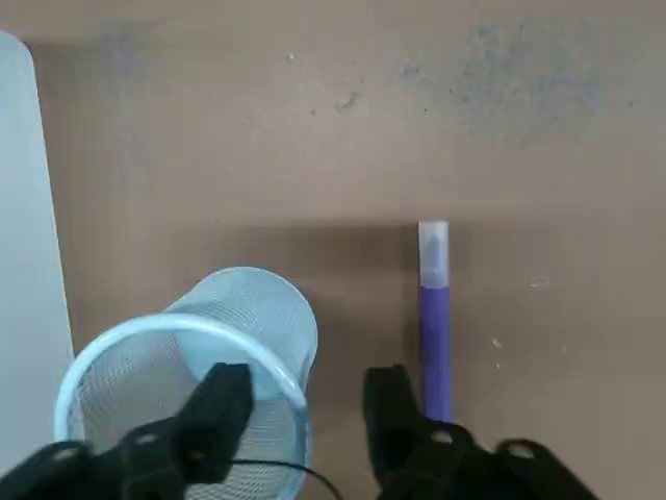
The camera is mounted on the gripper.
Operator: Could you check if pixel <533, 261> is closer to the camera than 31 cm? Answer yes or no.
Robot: Yes
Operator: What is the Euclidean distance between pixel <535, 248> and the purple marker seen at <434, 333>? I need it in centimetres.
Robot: It's about 7.3 cm.
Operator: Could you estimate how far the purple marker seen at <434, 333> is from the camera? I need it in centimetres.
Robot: Close to 22.4 cm.
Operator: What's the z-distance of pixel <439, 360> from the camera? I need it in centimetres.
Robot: It's about 22.6 cm away.
